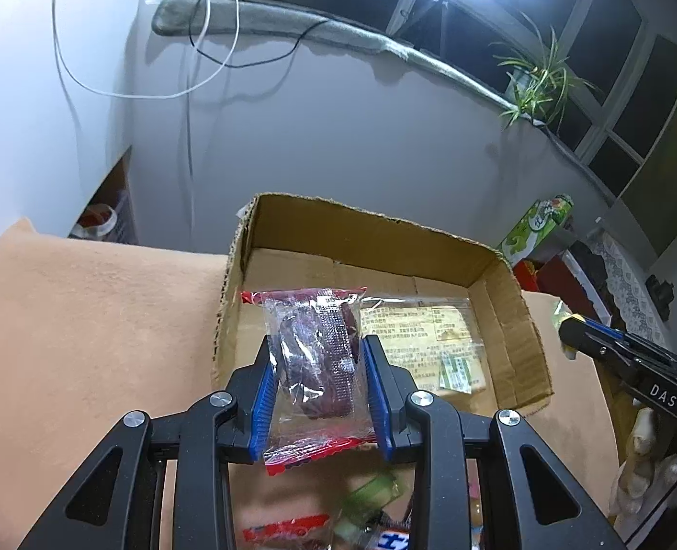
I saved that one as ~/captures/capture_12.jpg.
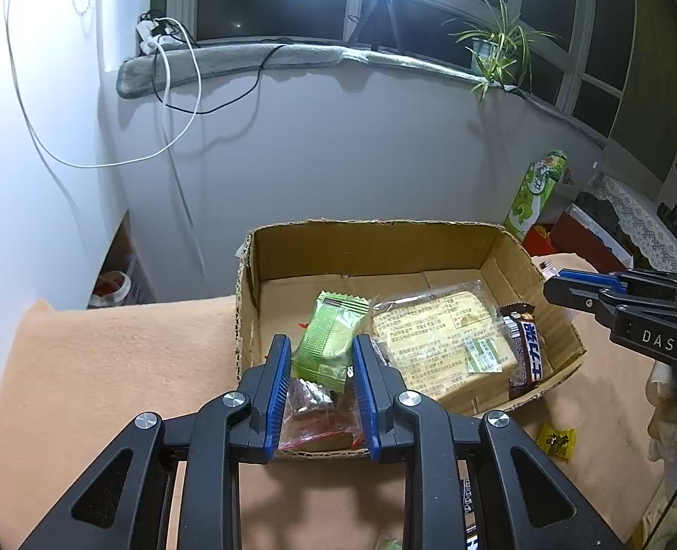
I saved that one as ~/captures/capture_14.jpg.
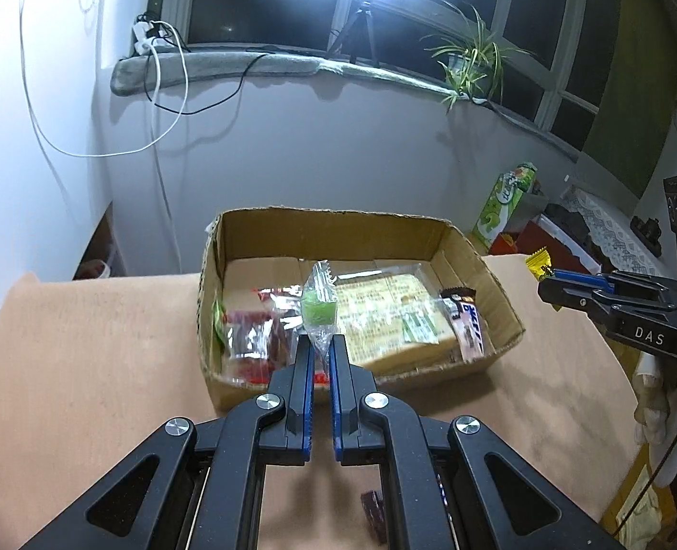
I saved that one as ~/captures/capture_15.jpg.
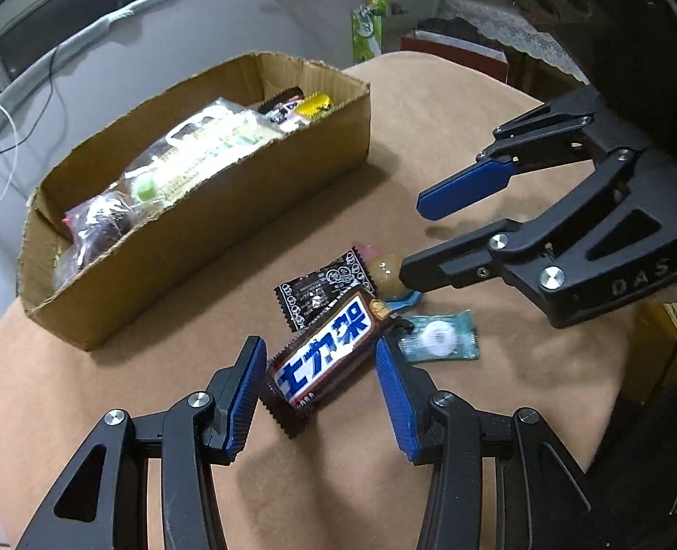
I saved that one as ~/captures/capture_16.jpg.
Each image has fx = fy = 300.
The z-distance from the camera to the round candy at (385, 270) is 143 mm.
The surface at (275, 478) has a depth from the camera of 107 mm.
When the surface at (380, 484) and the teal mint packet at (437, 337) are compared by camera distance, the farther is the teal mint packet at (437, 337).
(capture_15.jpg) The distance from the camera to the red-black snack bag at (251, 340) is 189 mm.
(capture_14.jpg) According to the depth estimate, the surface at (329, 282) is 267 mm from the camera.
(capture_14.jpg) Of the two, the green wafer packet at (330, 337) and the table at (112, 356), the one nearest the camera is the green wafer packet.
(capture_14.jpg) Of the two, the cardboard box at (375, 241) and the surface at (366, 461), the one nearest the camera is the surface at (366, 461).
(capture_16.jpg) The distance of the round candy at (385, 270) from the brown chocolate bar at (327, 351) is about 52 mm.
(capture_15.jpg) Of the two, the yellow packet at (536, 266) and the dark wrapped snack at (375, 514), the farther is the yellow packet.
